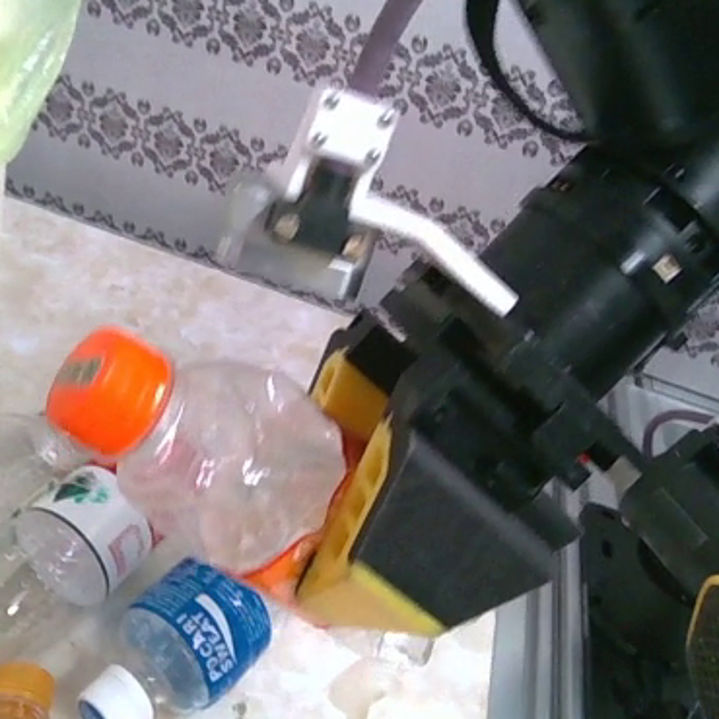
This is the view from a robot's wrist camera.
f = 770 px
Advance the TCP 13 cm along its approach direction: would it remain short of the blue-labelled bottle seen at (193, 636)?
Yes
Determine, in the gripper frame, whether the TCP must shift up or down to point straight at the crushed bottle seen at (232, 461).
Down
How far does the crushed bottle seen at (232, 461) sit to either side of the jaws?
Left: 2.0 cm
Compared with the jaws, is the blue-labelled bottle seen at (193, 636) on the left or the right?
Left
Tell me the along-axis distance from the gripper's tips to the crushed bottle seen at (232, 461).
About 9.2 cm
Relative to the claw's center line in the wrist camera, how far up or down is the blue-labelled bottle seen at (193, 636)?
Down: 20.9 cm
